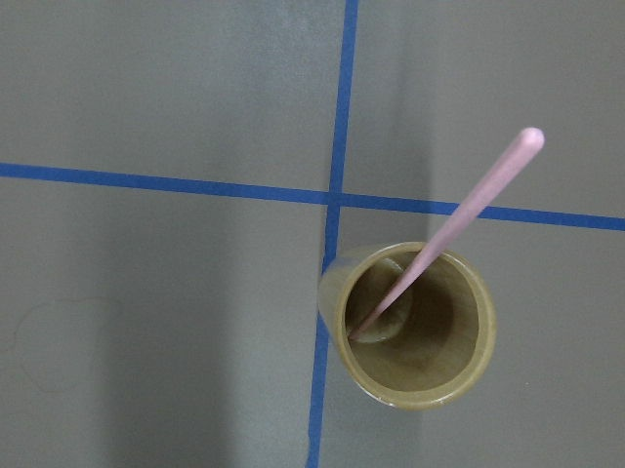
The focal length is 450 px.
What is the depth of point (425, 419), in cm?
35.4
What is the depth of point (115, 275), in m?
0.340
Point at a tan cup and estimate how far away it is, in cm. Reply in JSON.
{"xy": [424, 353], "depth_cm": 28.6}
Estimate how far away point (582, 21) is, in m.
0.365
